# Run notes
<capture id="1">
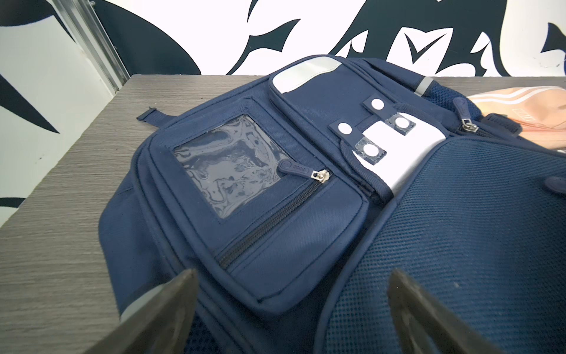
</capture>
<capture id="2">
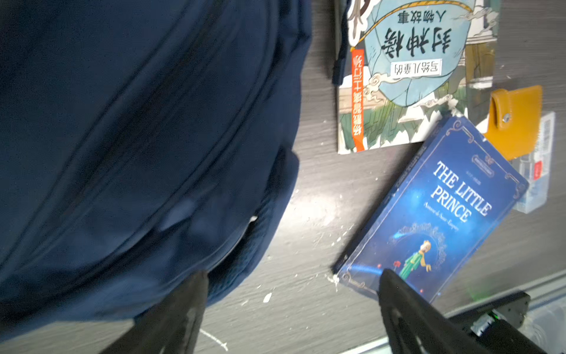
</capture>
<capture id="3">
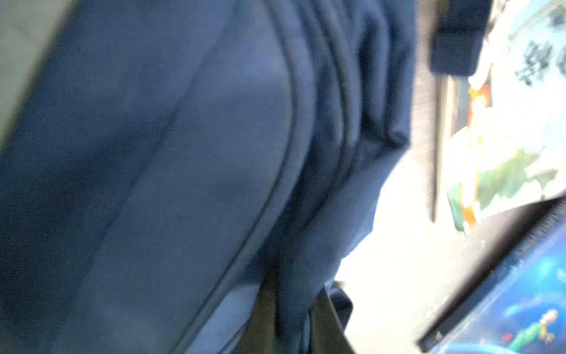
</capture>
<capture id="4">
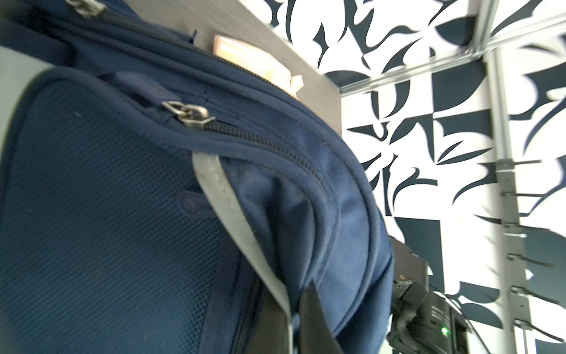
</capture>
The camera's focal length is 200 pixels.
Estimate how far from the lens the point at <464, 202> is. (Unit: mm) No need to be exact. 604 millimetres
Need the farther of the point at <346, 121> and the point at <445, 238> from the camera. the point at <346, 121>
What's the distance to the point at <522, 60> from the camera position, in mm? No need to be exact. 540 millimetres
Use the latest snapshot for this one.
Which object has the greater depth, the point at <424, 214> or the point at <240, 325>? the point at <424, 214>
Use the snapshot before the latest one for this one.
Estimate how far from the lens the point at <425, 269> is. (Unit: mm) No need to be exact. 156 millimetres
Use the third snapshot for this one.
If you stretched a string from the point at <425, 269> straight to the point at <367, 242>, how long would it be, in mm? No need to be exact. 63 millimetres
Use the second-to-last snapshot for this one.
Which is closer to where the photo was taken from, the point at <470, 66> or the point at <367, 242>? the point at <470, 66>
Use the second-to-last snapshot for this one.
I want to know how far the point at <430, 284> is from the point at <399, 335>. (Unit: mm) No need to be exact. 56 millimetres
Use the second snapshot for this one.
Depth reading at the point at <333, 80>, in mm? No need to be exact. 176 millimetres
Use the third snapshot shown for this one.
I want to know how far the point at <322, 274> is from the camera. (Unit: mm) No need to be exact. 77 millimetres
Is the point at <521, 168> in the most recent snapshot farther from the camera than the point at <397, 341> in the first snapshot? yes
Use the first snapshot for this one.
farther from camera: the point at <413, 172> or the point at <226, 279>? the point at <413, 172>
